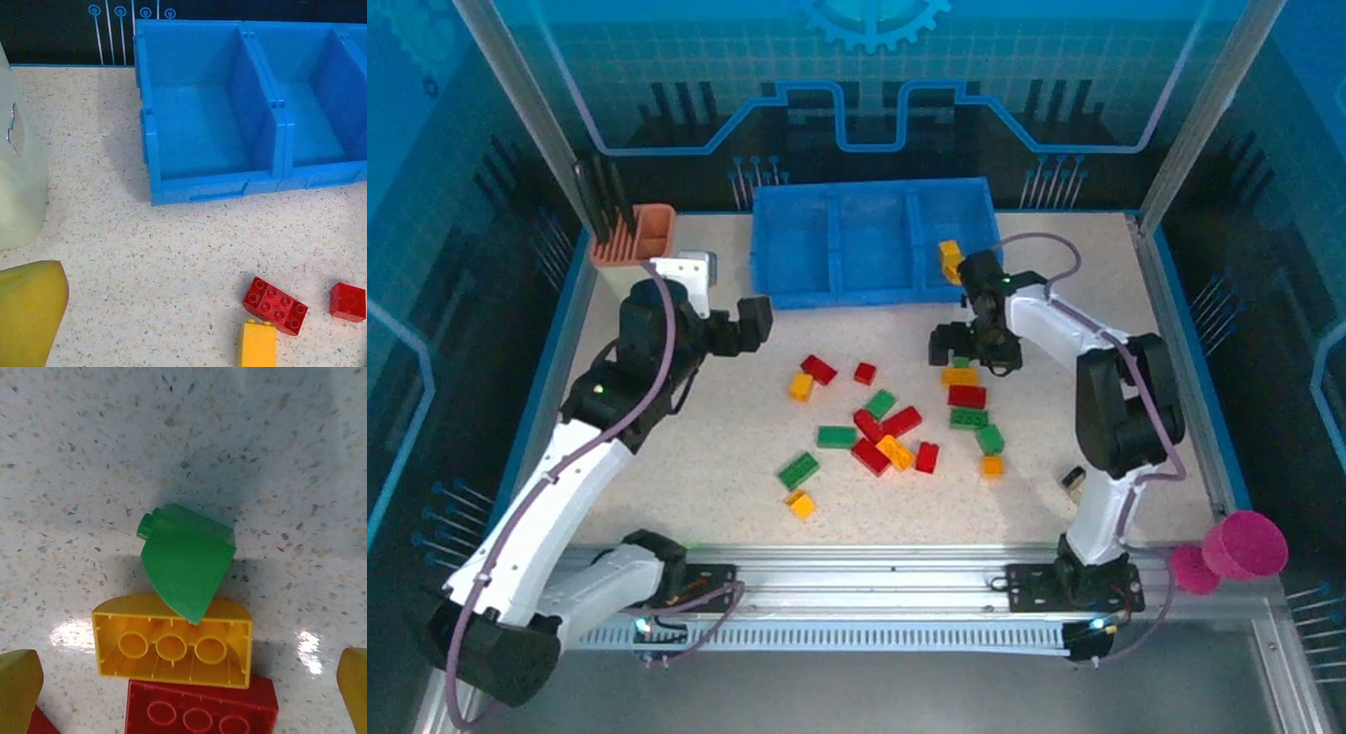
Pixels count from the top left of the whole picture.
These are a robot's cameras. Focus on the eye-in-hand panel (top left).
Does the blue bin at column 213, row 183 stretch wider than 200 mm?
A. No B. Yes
A
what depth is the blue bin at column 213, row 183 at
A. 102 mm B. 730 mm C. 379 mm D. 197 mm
C
